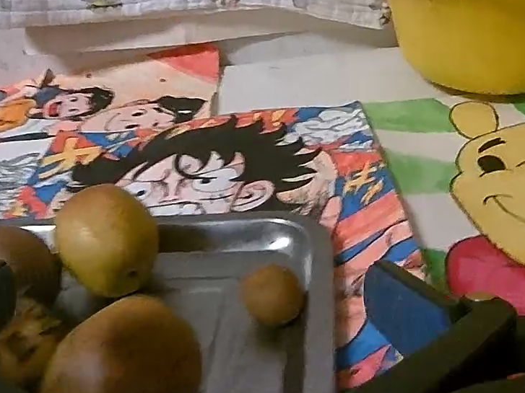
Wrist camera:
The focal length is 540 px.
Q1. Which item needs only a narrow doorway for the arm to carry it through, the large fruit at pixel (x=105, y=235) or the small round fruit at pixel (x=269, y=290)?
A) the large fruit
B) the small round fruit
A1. B

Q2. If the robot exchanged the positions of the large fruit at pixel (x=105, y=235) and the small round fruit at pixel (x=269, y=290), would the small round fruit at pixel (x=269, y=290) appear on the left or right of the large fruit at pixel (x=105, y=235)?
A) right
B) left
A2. B

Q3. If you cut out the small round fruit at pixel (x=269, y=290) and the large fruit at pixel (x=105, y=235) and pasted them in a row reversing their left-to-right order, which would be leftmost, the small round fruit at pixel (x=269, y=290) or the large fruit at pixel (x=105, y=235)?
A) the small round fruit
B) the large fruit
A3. A

